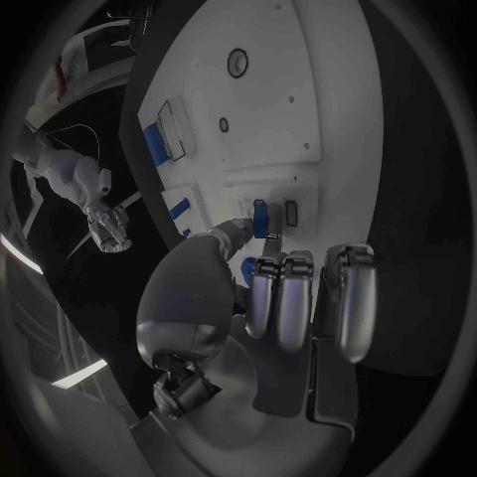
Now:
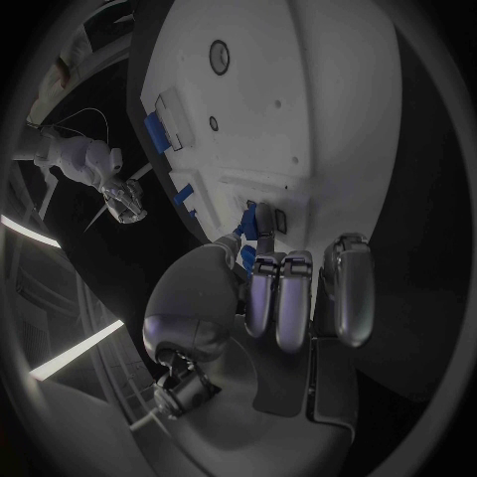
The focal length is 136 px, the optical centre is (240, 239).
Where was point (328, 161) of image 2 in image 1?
[333, 145]
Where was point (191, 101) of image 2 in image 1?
[198, 108]
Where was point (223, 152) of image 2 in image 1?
[230, 153]
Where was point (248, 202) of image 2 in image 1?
[256, 201]
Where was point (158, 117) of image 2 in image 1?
[158, 128]
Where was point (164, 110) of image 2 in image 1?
[169, 117]
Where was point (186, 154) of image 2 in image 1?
[184, 168]
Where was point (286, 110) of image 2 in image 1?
[298, 104]
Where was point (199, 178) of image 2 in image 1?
[197, 190]
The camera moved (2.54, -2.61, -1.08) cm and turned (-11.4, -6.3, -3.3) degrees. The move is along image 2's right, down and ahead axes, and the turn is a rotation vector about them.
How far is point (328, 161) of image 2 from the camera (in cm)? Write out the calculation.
Match in image 1: (333, 145)
Lens distortion: too large to triangulate
Depth by eye ≈ 6.7 cm
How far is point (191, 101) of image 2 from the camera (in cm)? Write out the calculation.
Match in image 1: (198, 108)
Lens distortion: too large to triangulate
Depth by eye ≈ 11.5 cm
